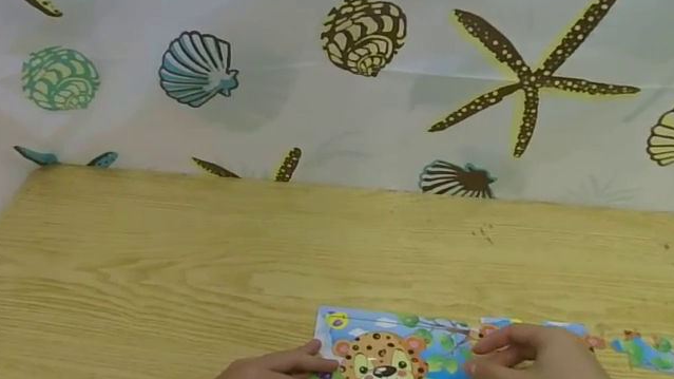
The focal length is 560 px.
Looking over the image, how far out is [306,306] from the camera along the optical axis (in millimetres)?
569

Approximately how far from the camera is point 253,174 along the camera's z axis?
71.5 centimetres

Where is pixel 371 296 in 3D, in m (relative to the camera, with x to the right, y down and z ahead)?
(0.035, 0.122, 0.584)

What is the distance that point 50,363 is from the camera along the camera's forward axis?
1.653ft

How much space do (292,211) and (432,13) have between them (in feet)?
0.97

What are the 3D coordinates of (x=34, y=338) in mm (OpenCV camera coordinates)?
(-291, 158, 522)

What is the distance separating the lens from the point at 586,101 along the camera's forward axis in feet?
1.93

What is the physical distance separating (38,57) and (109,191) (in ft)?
0.65

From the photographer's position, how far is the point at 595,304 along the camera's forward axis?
23.67 inches

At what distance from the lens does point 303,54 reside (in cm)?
56.8

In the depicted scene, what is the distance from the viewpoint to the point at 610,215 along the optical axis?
0.70 metres

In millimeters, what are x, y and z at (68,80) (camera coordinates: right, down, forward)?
(-305, -137, 615)

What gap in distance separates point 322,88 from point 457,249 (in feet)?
0.82

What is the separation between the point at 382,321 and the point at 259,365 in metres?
0.15

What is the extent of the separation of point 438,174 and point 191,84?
0.31 meters

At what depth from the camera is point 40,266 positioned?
23.00 inches

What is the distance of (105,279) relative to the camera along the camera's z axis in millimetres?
580
